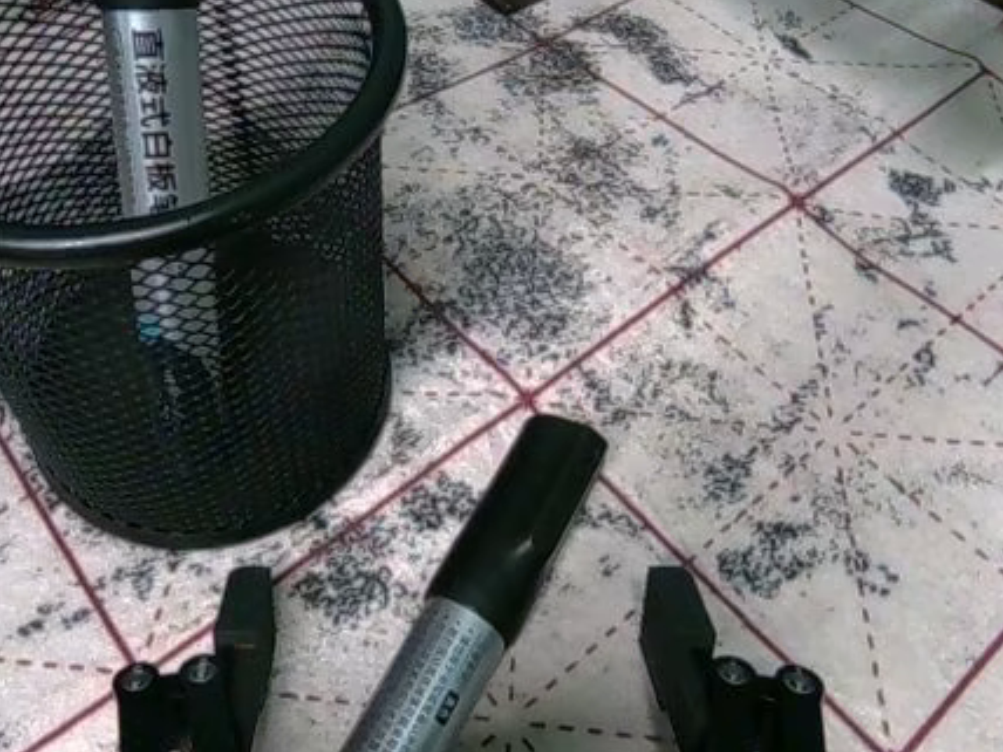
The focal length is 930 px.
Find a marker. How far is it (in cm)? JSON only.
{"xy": [486, 584], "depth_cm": 17.1}
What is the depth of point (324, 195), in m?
0.138
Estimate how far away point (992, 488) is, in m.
0.201
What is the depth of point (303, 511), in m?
0.195
